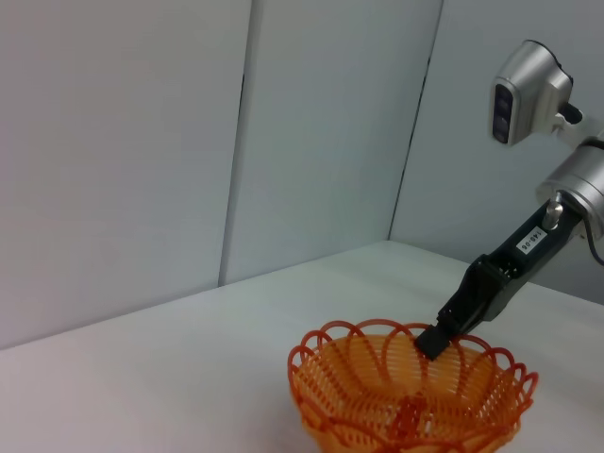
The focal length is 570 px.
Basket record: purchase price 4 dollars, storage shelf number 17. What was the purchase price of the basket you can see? The basket's purchase price was 4 dollars.
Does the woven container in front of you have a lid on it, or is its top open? Open at the top
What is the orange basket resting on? The orange basket is on a white tabletop.
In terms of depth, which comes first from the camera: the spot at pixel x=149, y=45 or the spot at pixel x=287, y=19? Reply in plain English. That would be the spot at pixel x=149, y=45.
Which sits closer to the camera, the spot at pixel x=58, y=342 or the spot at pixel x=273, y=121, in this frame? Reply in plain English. The spot at pixel x=58, y=342.
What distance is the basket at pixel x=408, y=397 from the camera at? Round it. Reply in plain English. I'd say 43 cm.
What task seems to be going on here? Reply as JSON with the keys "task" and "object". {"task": "gripping or handling by the rim", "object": "orange basket"}
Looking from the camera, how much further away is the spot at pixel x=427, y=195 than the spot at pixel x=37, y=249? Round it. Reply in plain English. The spot at pixel x=427, y=195 is 49 cm farther back.
